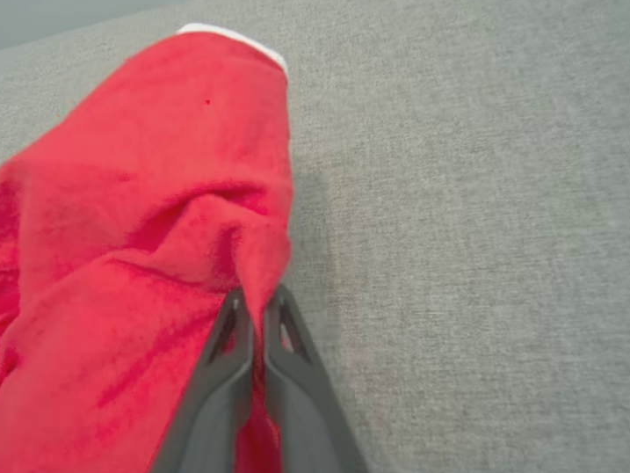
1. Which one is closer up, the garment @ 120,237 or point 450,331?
The garment @ 120,237.
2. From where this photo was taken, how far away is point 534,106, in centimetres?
19.1 centimetres.
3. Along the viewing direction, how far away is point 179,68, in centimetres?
11.4 centimetres.
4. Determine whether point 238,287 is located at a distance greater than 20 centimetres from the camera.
Nope.
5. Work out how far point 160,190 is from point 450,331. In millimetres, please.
103 millimetres.
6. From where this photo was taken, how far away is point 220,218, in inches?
3.8 inches.
